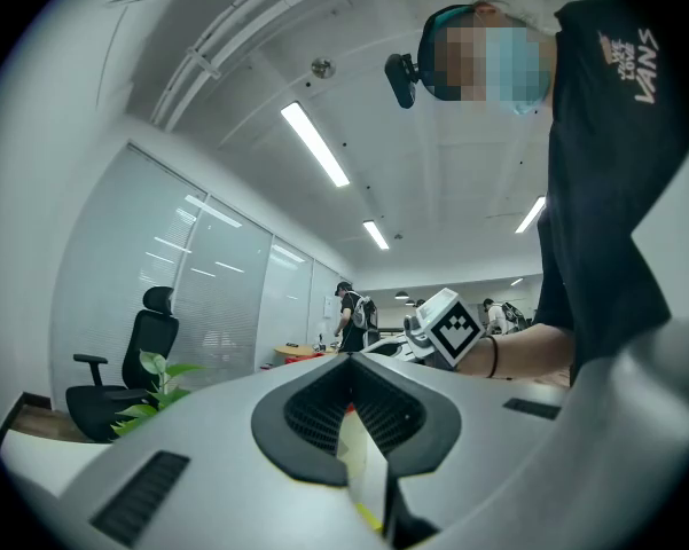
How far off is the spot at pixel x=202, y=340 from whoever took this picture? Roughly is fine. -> It's 1.5 m away.
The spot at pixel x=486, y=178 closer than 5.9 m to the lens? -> yes
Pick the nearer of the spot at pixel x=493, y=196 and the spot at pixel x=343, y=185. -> The spot at pixel x=343, y=185 is nearer the lens.
